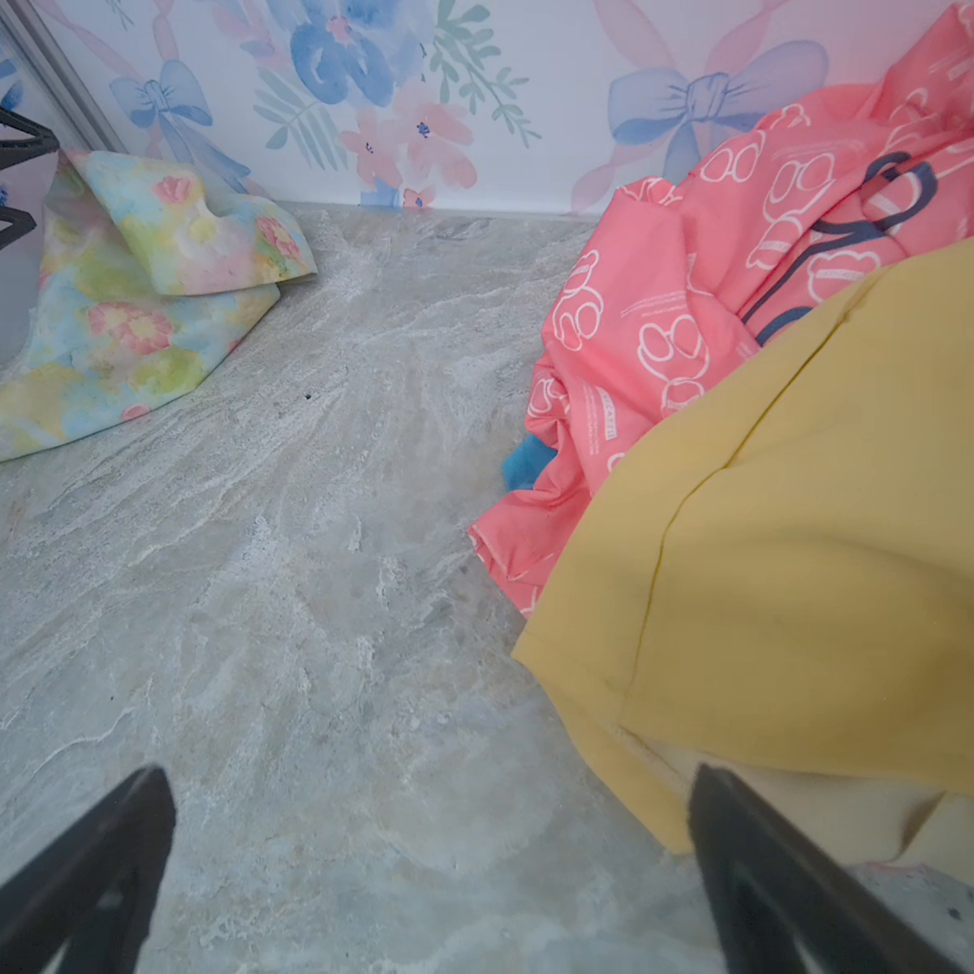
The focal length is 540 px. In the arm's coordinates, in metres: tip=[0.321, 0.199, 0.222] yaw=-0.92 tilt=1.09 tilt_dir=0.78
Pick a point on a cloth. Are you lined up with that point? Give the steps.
Cloth: pixel (907, 570)
Going straight down, the gripper lands at: (527, 853)
Error right in the picture ≈ 0.149 m
Error up in the picture ≈ 0.072 m
Picture right, in the arm's axes = (cos(yaw), sin(yaw)) = (cos(-0.92), sin(-0.92)) = (0.606, -0.796)
Picture up, in the arm's axes = (-sin(yaw), cos(yaw)) = (0.796, 0.606)
Move = error right · picture right + error up · picture up = 0.149 · (0.606, -0.796) + 0.072 · (0.796, 0.606) = (0.148, -0.075) m
Goal = tip + move = (0.321, 0.199) + (0.148, -0.075) = (0.469, 0.124) m
Distance to move = √(0.148² + (-0.075)²) = 0.166 m
Lined up (within 0.02 m)? 0.166 ≥ 0.02, so no
